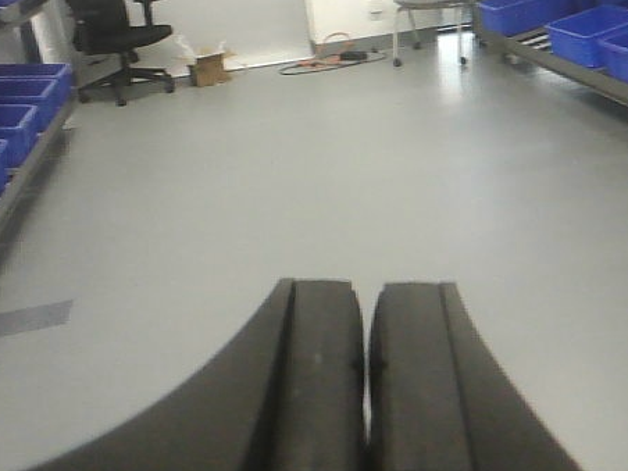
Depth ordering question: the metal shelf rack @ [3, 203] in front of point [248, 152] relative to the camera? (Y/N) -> Y
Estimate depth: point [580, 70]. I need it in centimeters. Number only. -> 293.5
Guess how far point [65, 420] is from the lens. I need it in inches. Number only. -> 64.4
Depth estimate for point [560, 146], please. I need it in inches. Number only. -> 105.7
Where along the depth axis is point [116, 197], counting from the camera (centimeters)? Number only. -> 282.2
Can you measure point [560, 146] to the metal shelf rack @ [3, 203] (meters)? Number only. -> 2.039
